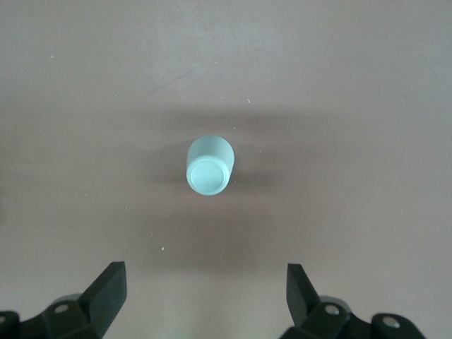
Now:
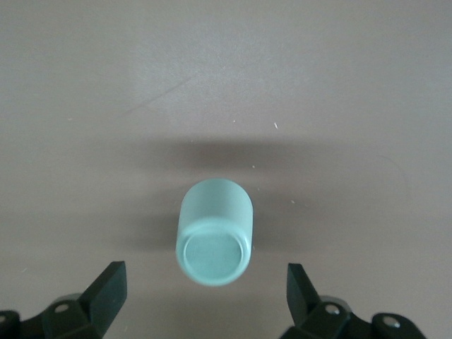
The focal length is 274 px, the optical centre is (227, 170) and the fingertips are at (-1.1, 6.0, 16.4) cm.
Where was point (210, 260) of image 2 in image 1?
[205, 180]
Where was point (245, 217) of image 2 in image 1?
[228, 157]
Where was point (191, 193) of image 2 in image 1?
[195, 144]
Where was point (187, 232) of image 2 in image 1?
[192, 164]
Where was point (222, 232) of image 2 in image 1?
[213, 163]
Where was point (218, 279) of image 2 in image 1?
[210, 191]
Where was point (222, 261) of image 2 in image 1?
[212, 180]
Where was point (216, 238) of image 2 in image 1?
[209, 167]
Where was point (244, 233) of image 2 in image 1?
[226, 165]
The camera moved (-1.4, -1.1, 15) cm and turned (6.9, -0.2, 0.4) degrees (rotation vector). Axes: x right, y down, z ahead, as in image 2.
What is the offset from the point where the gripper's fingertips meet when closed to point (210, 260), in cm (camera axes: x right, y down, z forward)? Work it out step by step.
In image 1: (205, 180)
Lens distortion: small
With the camera's turn undone = (205, 180) rotated by (-6.9, 0.2, -0.4) degrees = (206, 213)
Shift in y = 213 - 260 = -47 px
Pixels from centre = 213 - 170 = 43 px
Depth = (focal length × move down - pixels from centre × move ahead) / shift = (274 × (-1.1) - 43 × 15) / (-47) = (-301.4 - 645) / (-47) = -946.4 / (-47) = 20.1 cm
Right of the camera = (x - centre x) × depth / focal length = (210 - 227) × 20.1 / 274 = -1.2 cm
Down from the camera = (y - centre y) × depth / focal length = (260 - 170) × 20.1 / 274 = 6.6 cm
From the fingertips = (right, down, depth) - fingertips = (-1.2, 6.6, 20.1) - (-1.1, 6.0, 16.4) = (-0.1, 0.6, 3.7) cm
Is that point where the fingertips would close? no
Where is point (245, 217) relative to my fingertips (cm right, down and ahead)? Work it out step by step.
In image 1: (228, 157)
Lens distortion: small
With the camera's turn undone = (228, 157) rotated by (-6.9, 0.2, -0.4) degrees = (229, 190)
Shift in y = 190 - 217 = -27 px
Pixels from centre = 190 - 170 = 20 px
Depth = (focal length × move down - pixels from centre × move ahead) / shift = (274 × (-1.1) - 20 × 15) / (-27) = (-301.4 - 300) / (-27) = -601.4 / (-27) = 22.3 cm
Right of the camera = (x - centre x) × depth / focal length = (245 - 227) × 22.3 / 274 = 1.5 cm
Down from the camera = (y - centre y) × depth / focal length = (217 - 170) × 22.3 / 274 = 3.8 cm
From the fingertips = (right, down, depth) - fingertips = (1.5, 3.8, 22.3) - (-1.1, 6.0, 16.4) = (2.6, -2.2, 5.9) cm
Is that point where the fingertips would close? no
